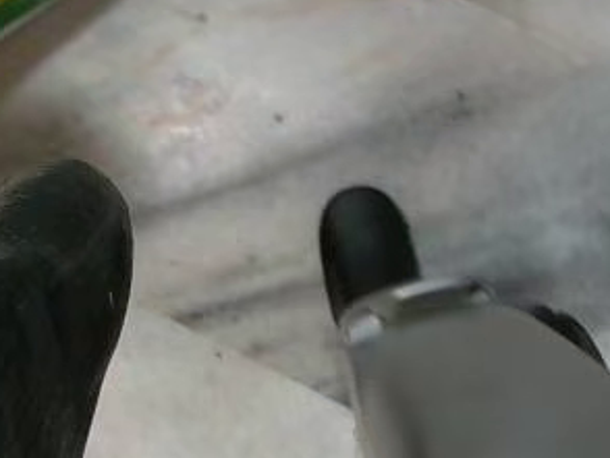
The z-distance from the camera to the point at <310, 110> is 0.636 m.
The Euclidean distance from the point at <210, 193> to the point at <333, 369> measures 0.164 m.
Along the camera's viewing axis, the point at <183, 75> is 0.640 m out.
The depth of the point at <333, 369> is 0.649 m.
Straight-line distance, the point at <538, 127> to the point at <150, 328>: 0.333 m.
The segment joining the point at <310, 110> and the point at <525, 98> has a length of 0.163 m.
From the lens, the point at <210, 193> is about 0.647 m away.
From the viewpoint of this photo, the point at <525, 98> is 0.623 m away.
